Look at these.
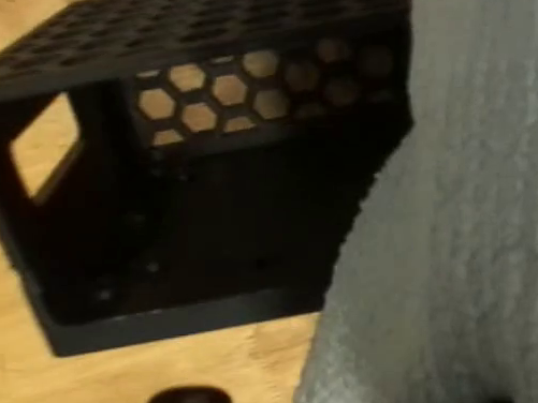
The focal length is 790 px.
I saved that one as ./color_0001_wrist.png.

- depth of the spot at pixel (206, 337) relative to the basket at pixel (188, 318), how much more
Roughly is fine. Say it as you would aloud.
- sixteen centimetres
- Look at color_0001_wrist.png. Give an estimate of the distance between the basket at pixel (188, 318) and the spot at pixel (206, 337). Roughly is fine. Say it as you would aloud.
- seventeen centimetres
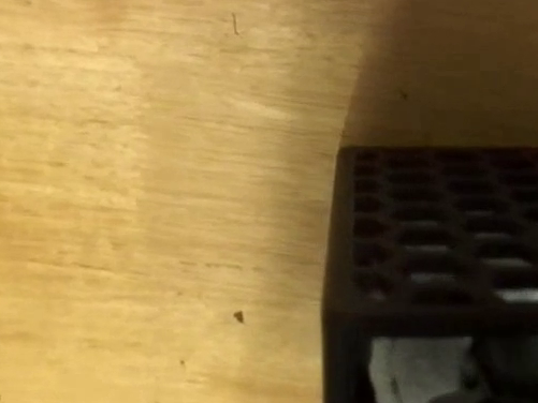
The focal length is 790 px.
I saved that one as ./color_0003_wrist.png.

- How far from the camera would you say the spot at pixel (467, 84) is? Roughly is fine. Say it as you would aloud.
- twenty-five centimetres
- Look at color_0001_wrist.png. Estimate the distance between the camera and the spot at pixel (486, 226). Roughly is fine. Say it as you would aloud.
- twelve centimetres
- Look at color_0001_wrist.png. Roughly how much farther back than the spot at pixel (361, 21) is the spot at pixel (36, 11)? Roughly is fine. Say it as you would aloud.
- twelve centimetres
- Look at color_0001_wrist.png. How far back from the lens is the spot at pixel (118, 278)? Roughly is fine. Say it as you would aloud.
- twenty-five centimetres
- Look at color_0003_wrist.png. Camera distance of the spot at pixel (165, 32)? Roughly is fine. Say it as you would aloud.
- twenty-six centimetres
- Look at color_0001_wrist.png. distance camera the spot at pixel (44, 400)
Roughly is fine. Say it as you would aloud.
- forty-one centimetres
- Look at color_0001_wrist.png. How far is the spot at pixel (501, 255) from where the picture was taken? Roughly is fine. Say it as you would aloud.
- twelve centimetres
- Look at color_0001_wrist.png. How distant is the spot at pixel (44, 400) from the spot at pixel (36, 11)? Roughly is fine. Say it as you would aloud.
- nineteen centimetres
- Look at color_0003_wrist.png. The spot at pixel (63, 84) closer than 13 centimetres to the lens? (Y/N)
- N
